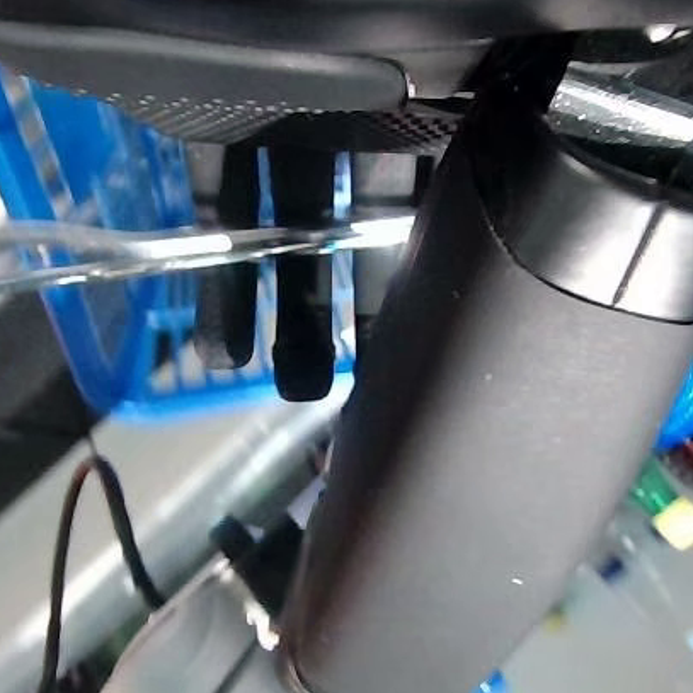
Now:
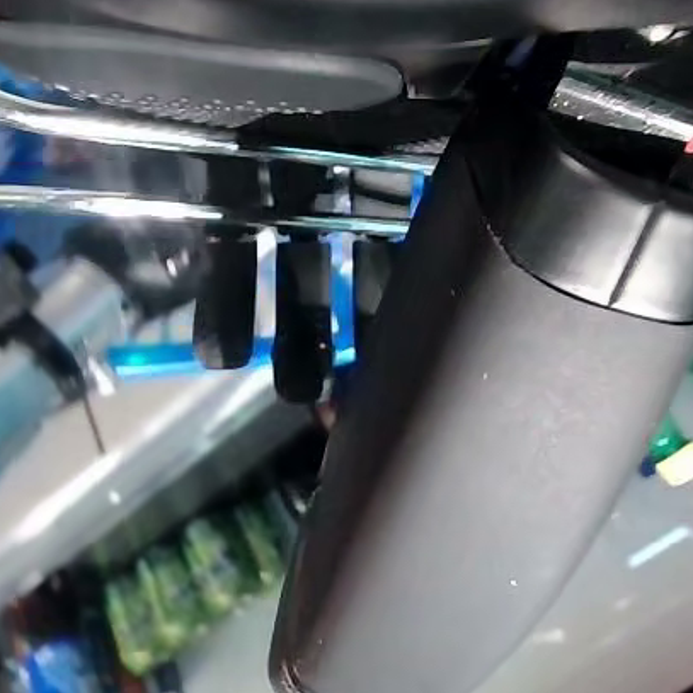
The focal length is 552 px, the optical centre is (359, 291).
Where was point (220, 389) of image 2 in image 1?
[227, 467]
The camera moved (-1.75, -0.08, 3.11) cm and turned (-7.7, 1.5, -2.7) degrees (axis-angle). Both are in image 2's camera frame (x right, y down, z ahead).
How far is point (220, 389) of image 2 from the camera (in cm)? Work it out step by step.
In image 1: (227, 467)
Lens distortion: small
With the camera's turn undone = (227, 467) rotated by (7.7, -1.5, 2.7) degrees = (210, 383)
Shift in x = 210 − 220 = -10 px
Pixels from centre = 210 − 359 = -149 px
Depth = (focal length × move right − pixels from centre × move ahead) ÷ shift = (552 × (-1.75) − (-149) × 3.11) ÷ (-10) = (-966 − (-463.39)) ÷ (-10) = -502.61 ÷ (-10) = 50.3 cm
